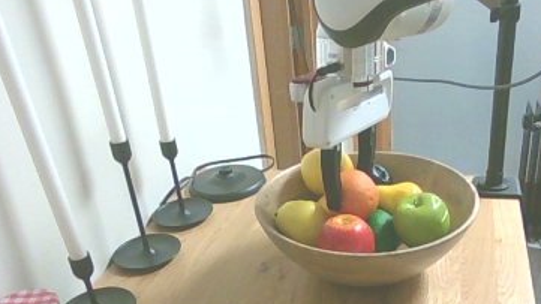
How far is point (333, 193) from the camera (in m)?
0.795
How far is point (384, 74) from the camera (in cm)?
80.0
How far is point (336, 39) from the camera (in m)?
0.623
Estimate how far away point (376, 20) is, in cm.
58.3
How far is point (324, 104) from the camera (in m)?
0.700
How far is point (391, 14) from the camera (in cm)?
57.4
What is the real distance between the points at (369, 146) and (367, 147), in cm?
0.3
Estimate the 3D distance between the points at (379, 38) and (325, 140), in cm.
14.6
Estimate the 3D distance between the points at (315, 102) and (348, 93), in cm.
6.0
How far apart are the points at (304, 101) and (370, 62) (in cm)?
9.9
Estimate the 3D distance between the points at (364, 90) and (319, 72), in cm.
10.7
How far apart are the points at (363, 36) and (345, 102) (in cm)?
14.8
